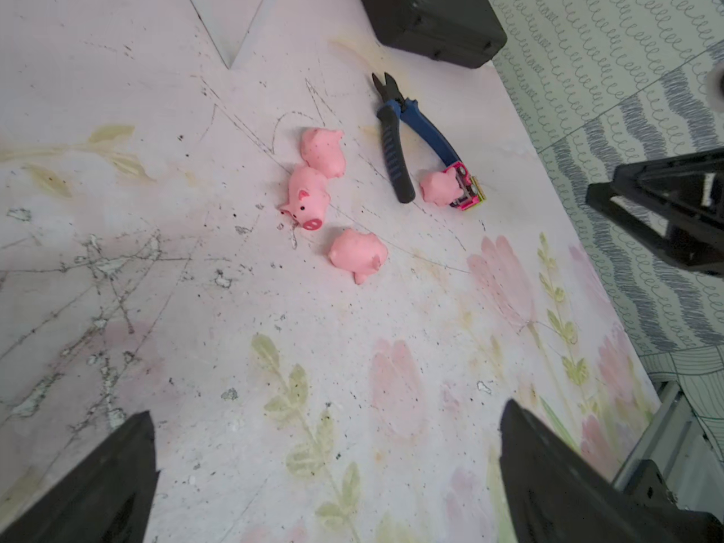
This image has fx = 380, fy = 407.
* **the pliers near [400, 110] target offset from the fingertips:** Right by 2.9in, up by 0.1in, forward by 13.8in.
